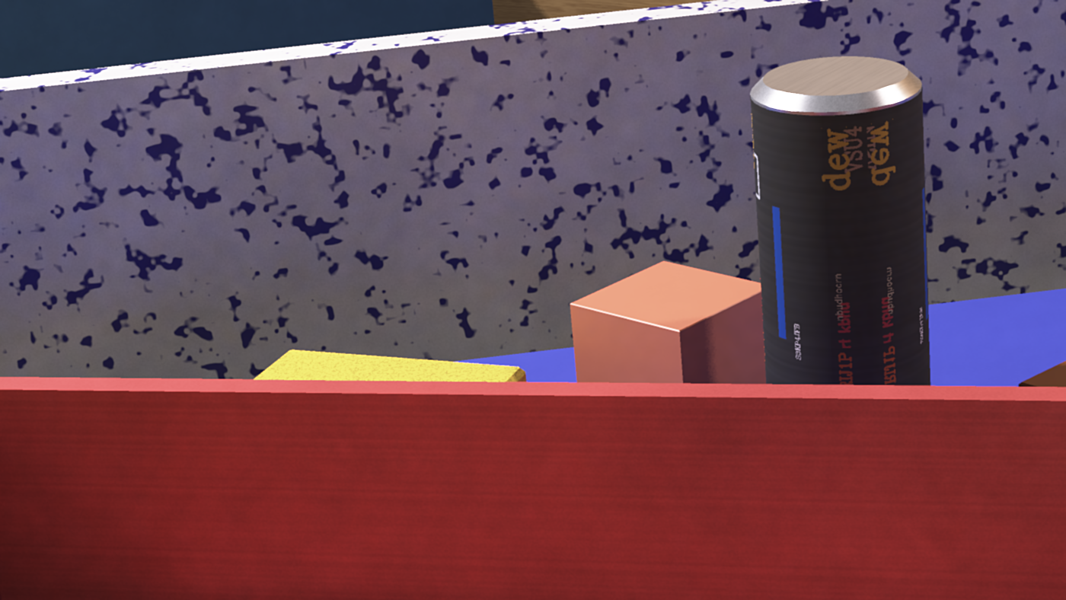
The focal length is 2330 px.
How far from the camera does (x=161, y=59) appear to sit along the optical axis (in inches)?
79.69

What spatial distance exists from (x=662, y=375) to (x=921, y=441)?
0.507 ft

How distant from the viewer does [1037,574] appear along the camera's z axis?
0.642m

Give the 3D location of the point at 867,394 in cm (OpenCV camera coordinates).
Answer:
(9.2, 2.6, 63.7)

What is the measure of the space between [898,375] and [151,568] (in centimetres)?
24.0

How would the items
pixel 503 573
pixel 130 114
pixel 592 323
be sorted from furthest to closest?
pixel 130 114 > pixel 592 323 > pixel 503 573

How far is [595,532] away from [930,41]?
0.361 m

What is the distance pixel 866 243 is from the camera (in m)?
0.715

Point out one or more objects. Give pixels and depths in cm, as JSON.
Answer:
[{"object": "can", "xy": [842, 222], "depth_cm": 71.2}]

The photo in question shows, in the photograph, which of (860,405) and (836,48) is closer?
(860,405)

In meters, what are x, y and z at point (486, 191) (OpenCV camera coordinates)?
(-0.019, -0.044, 0.953)

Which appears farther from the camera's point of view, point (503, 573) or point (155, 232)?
point (155, 232)

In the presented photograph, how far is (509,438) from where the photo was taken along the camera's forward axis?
0.663m

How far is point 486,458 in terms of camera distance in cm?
66.7

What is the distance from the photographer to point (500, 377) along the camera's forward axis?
2.615ft

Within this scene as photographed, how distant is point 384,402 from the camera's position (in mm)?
668

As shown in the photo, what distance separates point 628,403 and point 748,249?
0.332 m

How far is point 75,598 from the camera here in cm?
71.8
